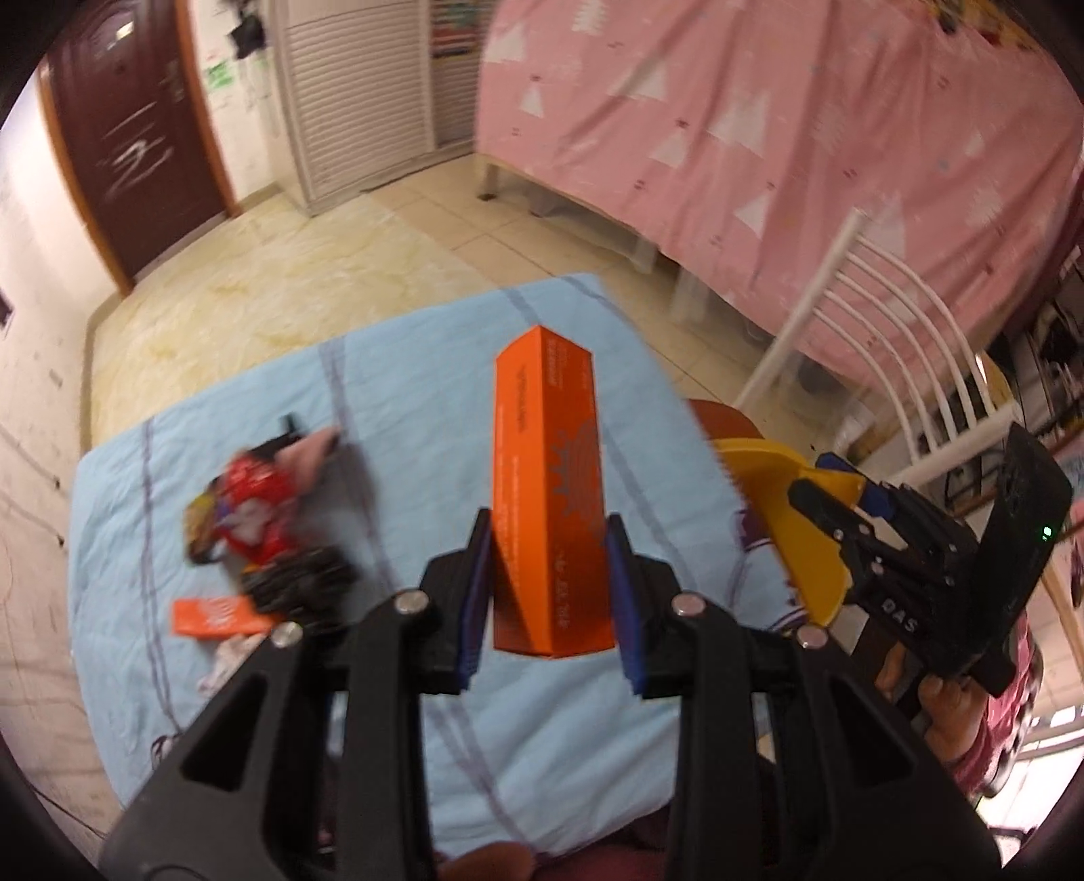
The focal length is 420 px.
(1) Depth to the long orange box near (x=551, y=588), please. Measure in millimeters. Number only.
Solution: 91
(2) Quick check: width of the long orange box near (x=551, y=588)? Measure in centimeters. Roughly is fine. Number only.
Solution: 3
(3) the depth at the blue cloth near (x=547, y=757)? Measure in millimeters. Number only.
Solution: 172
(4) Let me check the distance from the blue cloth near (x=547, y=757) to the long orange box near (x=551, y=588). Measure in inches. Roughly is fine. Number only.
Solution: 6
